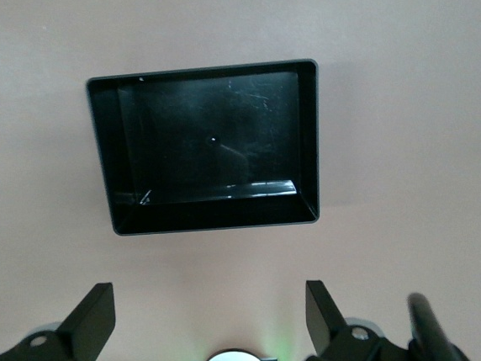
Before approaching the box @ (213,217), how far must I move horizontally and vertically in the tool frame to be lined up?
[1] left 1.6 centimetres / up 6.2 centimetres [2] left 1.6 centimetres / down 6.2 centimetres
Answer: [2]
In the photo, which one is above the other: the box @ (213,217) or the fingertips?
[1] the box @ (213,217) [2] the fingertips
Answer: [1]
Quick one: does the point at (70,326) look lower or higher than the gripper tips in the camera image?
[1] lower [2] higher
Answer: [1]
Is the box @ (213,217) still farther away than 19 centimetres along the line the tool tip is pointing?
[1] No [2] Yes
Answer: [2]
